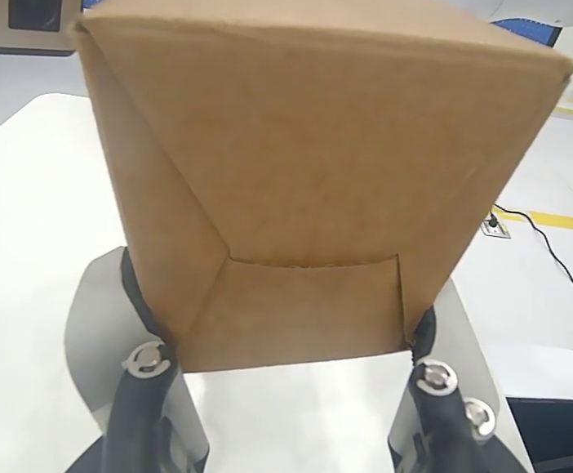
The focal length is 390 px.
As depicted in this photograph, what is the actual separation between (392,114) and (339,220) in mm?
24

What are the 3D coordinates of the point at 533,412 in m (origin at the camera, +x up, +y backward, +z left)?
(-0.292, -0.604, -0.414)

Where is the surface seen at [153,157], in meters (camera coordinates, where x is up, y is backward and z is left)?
(0.014, -0.071, 0.024)

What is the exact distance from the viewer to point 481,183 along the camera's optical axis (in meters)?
0.081

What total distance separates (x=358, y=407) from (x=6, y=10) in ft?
0.995

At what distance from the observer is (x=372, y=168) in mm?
76

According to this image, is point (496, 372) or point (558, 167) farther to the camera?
point (558, 167)

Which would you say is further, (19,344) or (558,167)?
(558,167)

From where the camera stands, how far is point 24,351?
11.38 inches

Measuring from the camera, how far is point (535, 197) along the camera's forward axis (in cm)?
190.5

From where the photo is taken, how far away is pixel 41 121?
22.18 inches

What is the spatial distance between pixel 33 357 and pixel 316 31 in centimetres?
32.3

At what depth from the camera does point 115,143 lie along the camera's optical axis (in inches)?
2.75

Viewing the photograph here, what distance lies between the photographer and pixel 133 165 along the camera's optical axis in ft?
0.238

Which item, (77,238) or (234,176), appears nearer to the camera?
(234,176)

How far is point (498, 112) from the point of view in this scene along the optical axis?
0.070 metres

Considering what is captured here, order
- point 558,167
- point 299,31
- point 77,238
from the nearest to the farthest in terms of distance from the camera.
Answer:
point 299,31, point 77,238, point 558,167

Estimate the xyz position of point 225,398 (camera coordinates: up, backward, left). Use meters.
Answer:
(-0.121, -0.283, 0.046)

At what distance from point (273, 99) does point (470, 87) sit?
0.033m

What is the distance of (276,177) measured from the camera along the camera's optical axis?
7.6cm

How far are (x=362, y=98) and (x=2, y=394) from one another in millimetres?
317

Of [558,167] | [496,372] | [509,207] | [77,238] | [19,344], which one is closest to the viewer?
[19,344]

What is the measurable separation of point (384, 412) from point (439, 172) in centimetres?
26.9
